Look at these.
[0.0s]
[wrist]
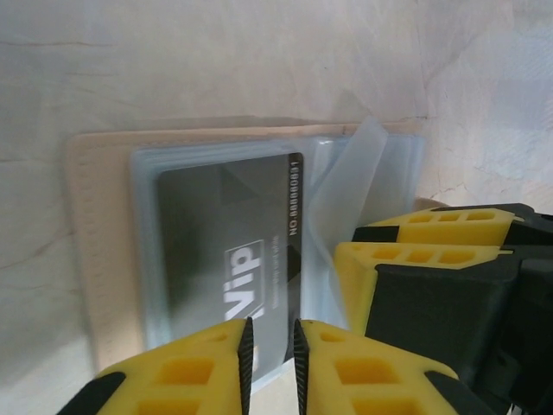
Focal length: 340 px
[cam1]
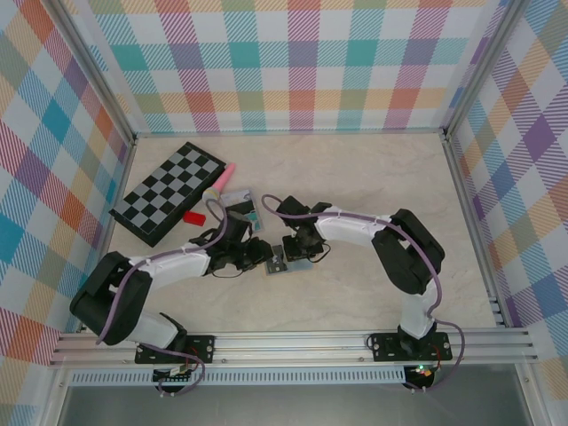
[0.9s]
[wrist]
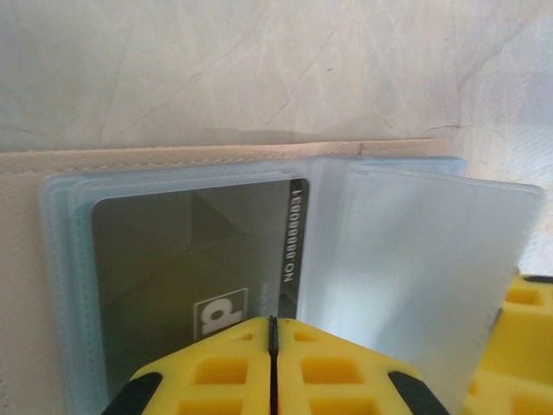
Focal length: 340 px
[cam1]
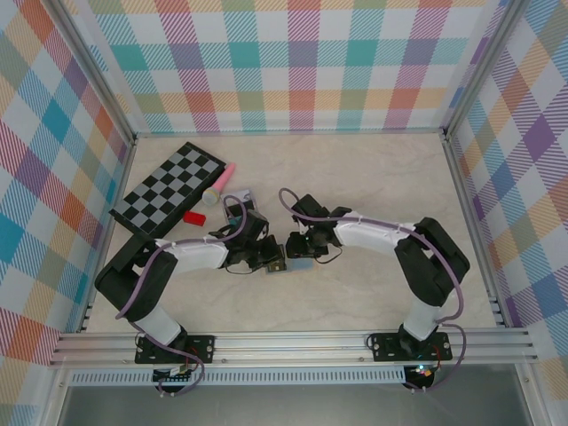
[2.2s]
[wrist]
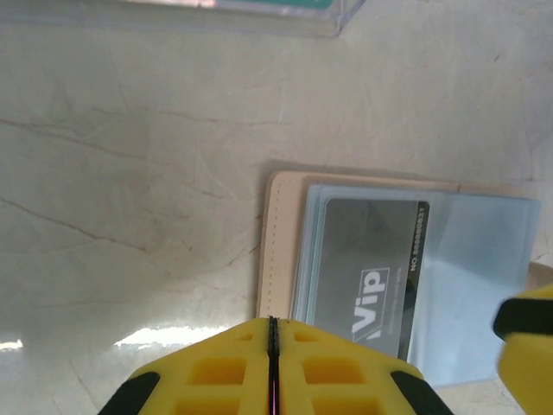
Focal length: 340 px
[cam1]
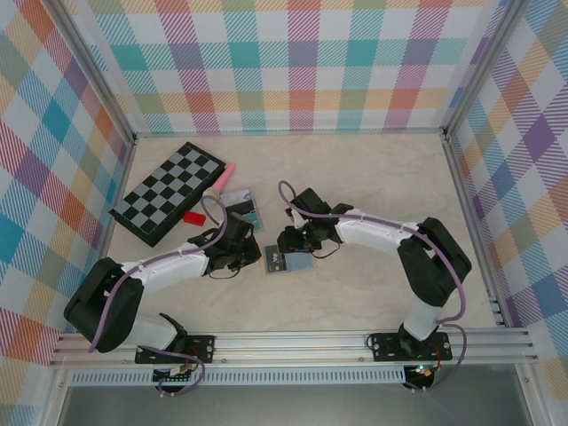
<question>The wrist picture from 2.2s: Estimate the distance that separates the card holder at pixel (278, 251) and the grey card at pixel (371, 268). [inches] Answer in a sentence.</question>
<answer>The actual distance between the card holder at pixel (278, 251) and the grey card at pixel (371, 268) is close to 1.6 inches.</answer>
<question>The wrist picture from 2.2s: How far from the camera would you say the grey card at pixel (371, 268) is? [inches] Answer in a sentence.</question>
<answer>From the lens, the grey card at pixel (371, 268) is about 5.4 inches away.</answer>
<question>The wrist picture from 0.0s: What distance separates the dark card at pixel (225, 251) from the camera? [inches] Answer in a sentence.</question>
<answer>Judging by eye, the dark card at pixel (225, 251) is 4.3 inches from the camera.</answer>
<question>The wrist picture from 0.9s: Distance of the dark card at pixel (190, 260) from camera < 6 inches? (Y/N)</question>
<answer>Y</answer>
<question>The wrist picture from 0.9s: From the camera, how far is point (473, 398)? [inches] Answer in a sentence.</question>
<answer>Relative to the camera, point (473, 398) sits at a depth of 3.1 inches.</answer>
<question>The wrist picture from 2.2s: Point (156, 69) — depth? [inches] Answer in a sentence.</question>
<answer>Seen from the camera, point (156, 69) lies at a depth of 3.8 inches.</answer>
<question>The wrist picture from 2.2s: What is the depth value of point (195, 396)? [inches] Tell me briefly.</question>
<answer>In camera coordinates, point (195, 396) has a depth of 2.2 inches.</answer>
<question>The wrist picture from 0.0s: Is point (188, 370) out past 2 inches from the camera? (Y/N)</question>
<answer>Y</answer>
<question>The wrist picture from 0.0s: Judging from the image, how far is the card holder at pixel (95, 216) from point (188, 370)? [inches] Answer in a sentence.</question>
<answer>The distance of the card holder at pixel (95, 216) from point (188, 370) is about 1.8 inches.</answer>
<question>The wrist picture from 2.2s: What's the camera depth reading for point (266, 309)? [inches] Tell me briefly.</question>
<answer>The camera sees point (266, 309) at a depth of 4.9 inches.</answer>
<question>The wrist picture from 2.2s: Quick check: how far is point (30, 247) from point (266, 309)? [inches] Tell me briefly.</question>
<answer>Point (30, 247) and point (266, 309) are 3.0 inches apart.</answer>
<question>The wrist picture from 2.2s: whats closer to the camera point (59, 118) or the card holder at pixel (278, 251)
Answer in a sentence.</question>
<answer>In the depth comparison of point (59, 118) and the card holder at pixel (278, 251), the closer one is point (59, 118).</answer>
